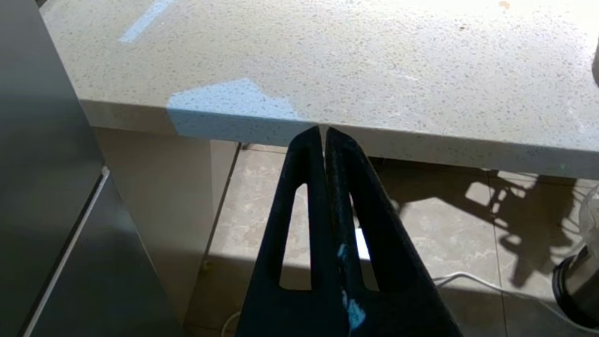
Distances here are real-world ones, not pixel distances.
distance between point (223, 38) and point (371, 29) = 14.9 centimetres.
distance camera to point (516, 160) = 41.3 centimetres.
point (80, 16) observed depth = 53.3 centimetres.
